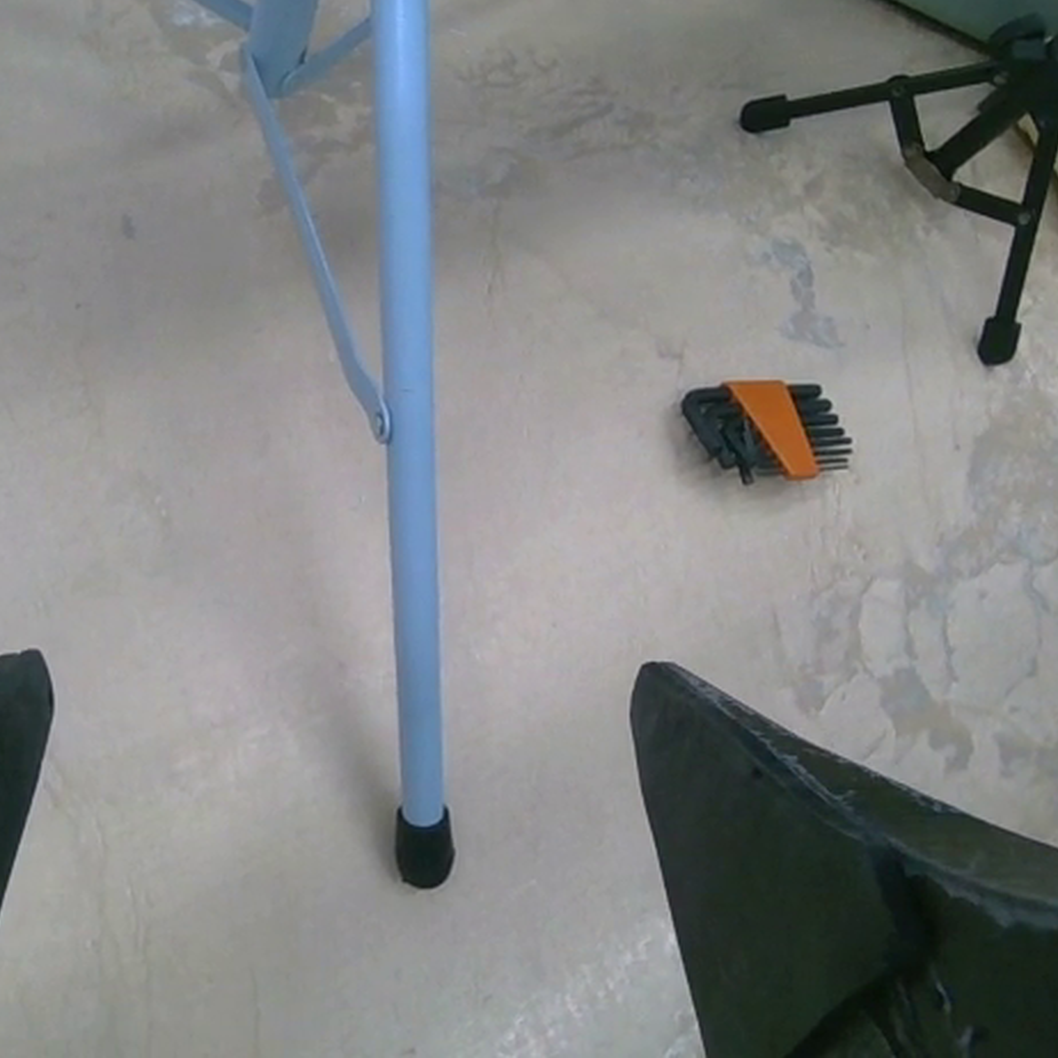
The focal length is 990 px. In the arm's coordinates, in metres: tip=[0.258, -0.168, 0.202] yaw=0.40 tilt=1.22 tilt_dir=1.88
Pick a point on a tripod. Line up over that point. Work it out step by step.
Tripod: at (1040, 72)
Where the gripper would land: (226, 792)
Offset right in the picture ≈ 0.313 m
Offset up in the picture ≈ 0.291 m
Picture right, in the arm's axes = (cos(yaw), sin(yaw)) = (cos(0.40), sin(0.40)) = (0.921, 0.389)
Picture up, in the arm's axes = (-sin(yaw), cos(yaw)) = (-0.389, 0.921)
Move = offset right × picture right + offset up × picture up = 0.313 × (0.921, 0.389) + 0.291 × (-0.389, 0.921) = (0.175, 0.390) m
Target = tip + move = (0.258, -0.168) + (0.175, 0.390) = (0.433, 0.222) m
Length of the move = √(0.175² + 0.390²) = 0.427 m
Lined up before moving (within 0.02 m)? 0.427 ≥ 0.02, so no
